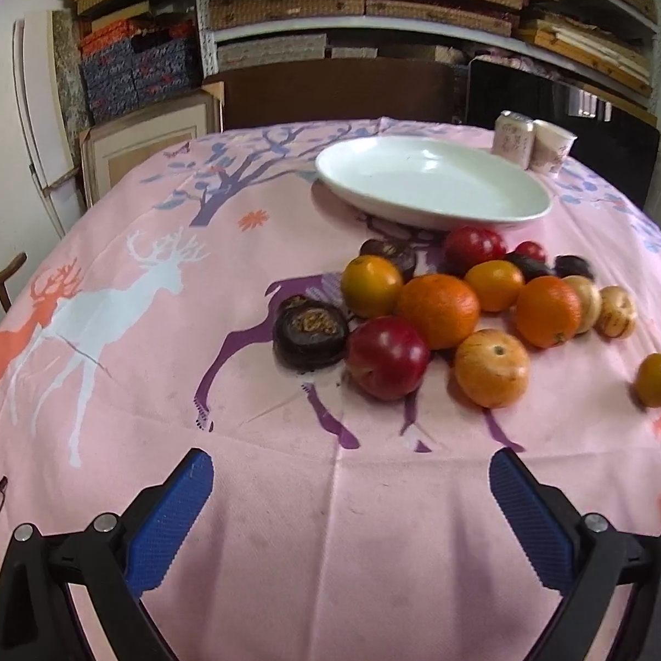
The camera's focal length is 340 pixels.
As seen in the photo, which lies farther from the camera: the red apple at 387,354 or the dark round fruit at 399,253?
the dark round fruit

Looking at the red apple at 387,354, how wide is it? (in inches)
approximately 1.5 inches

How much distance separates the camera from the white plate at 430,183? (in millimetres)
approximately 343 millimetres

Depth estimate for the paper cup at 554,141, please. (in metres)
approximately 0.367 metres

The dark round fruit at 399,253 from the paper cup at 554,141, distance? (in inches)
approximately 16.0 inches

